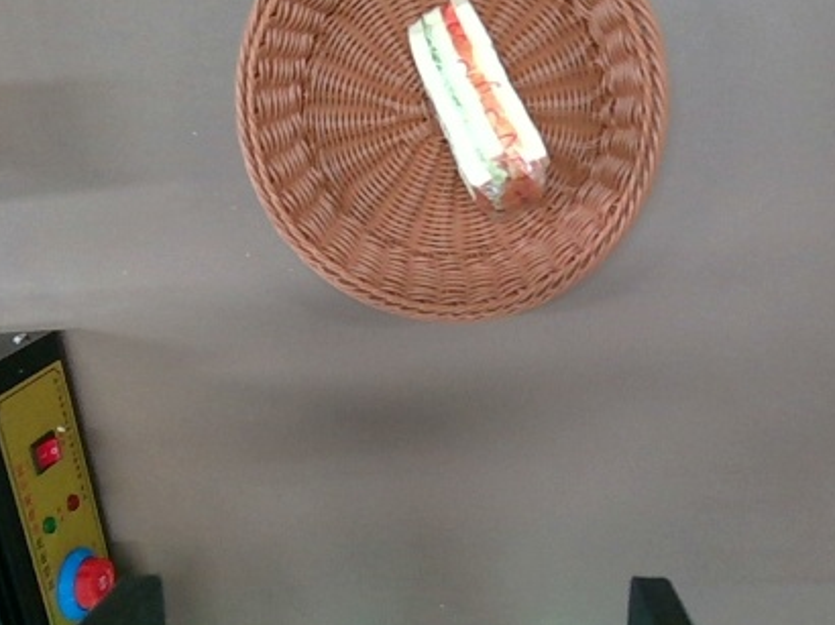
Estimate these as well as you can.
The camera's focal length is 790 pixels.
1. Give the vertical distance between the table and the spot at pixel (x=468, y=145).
about 10.8cm
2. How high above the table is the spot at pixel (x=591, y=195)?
about 2.4cm
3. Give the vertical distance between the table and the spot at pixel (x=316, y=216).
about 2.8cm
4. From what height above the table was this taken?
about 60.8cm
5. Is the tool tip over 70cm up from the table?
no
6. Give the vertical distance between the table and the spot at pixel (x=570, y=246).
about 3.4cm
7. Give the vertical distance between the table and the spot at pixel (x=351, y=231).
about 1.6cm
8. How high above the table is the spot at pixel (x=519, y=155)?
about 12.0cm
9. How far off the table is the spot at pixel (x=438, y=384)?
about 0.0cm
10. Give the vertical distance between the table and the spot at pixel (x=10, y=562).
about 12.5cm
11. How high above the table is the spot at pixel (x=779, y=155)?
about 0.0cm
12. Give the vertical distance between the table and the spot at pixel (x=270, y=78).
about 3.5cm
